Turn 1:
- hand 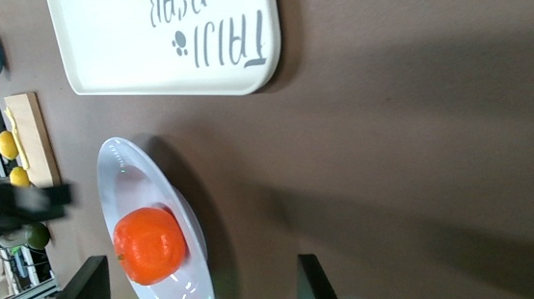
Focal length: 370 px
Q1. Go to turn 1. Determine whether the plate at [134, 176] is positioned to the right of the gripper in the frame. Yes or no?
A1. No

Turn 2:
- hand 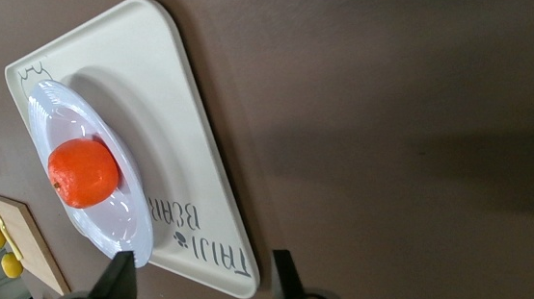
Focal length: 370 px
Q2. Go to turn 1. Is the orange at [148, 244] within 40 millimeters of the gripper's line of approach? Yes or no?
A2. No

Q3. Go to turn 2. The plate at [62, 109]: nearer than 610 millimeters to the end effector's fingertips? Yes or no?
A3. Yes

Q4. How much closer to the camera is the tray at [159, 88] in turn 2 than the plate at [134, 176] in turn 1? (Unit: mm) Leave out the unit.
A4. 89

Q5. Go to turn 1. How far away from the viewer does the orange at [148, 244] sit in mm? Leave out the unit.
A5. 340

